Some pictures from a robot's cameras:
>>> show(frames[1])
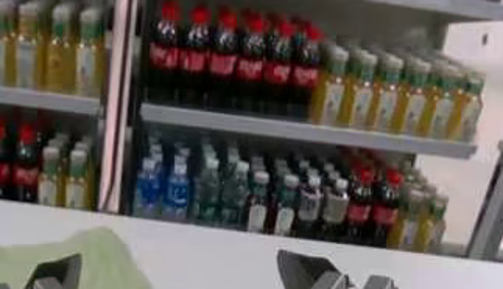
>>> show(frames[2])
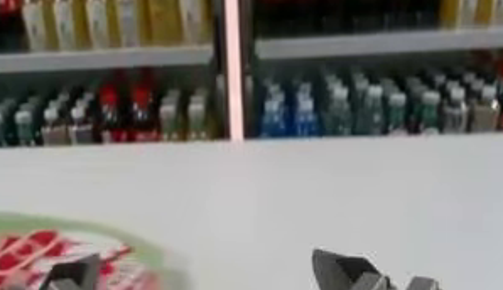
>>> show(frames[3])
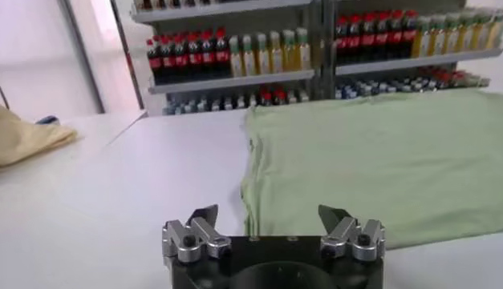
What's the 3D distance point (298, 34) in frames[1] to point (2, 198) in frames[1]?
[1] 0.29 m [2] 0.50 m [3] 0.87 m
3
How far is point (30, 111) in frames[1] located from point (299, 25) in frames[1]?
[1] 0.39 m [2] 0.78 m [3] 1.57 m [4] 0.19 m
2
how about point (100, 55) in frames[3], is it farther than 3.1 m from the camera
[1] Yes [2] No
2
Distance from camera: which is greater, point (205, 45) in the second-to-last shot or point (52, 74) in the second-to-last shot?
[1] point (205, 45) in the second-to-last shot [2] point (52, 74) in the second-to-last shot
2
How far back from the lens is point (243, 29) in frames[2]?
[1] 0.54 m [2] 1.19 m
2
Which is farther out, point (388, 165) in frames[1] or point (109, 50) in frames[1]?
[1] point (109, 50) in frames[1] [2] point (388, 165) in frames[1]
2
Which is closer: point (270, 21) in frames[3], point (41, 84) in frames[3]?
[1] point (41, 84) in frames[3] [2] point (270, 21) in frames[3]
2
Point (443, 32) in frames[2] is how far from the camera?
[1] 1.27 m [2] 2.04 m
1
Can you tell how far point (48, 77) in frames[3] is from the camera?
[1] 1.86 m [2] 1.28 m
1
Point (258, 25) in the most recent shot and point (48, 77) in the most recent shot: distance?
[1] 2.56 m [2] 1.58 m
2
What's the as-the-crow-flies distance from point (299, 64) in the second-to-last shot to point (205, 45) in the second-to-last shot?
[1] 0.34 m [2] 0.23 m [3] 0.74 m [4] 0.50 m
1
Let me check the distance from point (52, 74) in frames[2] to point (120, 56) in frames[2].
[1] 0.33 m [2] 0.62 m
1
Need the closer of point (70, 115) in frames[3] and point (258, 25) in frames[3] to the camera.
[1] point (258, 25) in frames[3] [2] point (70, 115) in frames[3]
1
